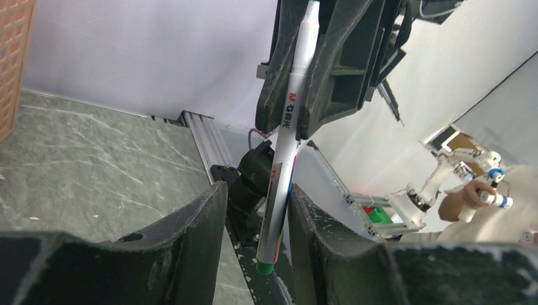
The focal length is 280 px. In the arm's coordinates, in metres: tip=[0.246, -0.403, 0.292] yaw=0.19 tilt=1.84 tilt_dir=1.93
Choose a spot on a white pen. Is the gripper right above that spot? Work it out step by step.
White pen: at (286, 147)
Spot straight below the gripper: (257, 186)
Error right in the picture ≈ -0.006 m, ignoring height (the point only appears right of the landing spot because of the viewpoint)
Error up in the picture ≈ -0.014 m, ignoring height (the point only appears above the landing spot because of the viewpoint)
Picture right, in the arm's axes = (cos(yaw), sin(yaw)) = (cos(0.19), sin(0.19)) = (0.982, 0.189)
Picture up, in the arm's axes = (-sin(yaw), cos(yaw)) = (-0.189, 0.982)
Move = error right × picture right + error up × picture up = -0.006 × (0.982, 0.189) + (-0.014) × (-0.189, 0.982) = (-0.003, -0.015) m
Target = tip + move = (0.246, -0.403) + (-0.003, -0.015) = (0.243, -0.418) m
Distance to move = √((-0.003)² + (-0.015)²) = 0.015 m
Lined up (within 0.02 m)? 0.015 < 0.02, so yes
